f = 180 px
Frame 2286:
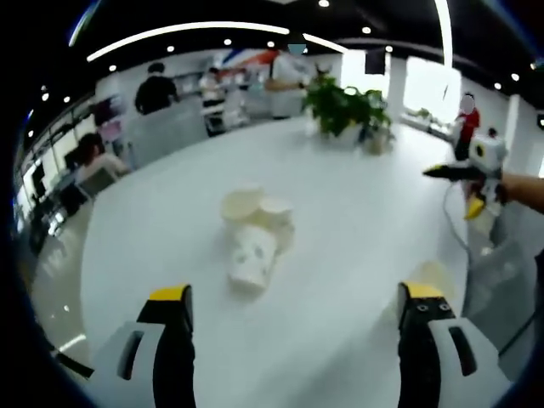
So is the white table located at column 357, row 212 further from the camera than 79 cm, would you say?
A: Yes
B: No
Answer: B
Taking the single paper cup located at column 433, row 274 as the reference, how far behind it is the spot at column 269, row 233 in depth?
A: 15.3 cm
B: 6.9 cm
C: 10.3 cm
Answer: C
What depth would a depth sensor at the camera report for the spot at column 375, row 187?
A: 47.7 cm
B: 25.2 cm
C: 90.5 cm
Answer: A
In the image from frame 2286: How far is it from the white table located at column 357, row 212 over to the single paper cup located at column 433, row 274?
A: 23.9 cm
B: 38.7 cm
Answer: A
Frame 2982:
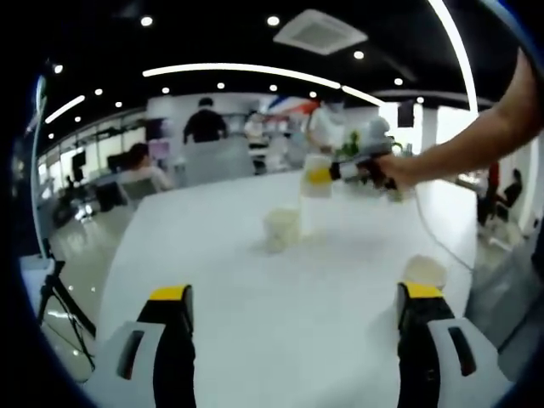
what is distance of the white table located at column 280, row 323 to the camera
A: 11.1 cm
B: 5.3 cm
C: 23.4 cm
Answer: C
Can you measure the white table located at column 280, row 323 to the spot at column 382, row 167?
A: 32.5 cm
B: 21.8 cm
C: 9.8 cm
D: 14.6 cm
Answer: A
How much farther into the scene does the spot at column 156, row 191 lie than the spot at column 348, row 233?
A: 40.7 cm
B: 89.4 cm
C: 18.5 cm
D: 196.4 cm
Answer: B
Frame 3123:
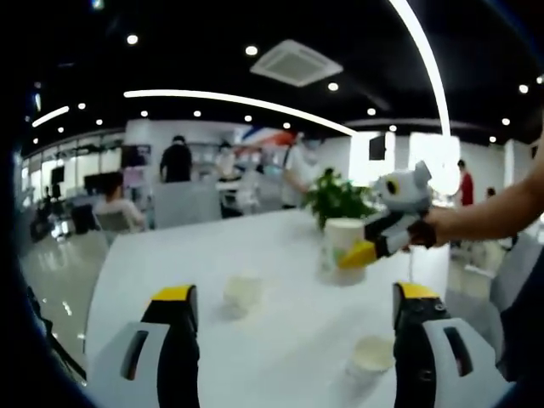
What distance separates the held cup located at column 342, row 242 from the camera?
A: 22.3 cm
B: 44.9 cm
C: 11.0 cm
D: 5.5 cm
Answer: A
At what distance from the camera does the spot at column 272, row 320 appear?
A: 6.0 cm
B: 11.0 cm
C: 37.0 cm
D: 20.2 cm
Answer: C
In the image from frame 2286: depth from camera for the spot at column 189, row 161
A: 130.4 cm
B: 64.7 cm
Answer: B
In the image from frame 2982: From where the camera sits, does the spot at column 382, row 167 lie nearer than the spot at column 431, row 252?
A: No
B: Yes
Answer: B
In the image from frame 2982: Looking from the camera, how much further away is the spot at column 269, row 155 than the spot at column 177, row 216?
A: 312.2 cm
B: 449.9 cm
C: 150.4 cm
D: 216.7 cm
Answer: D
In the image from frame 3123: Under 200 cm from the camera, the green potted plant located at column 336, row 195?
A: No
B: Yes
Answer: B
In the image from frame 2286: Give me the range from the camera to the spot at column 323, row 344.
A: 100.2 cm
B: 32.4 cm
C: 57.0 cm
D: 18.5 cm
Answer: D
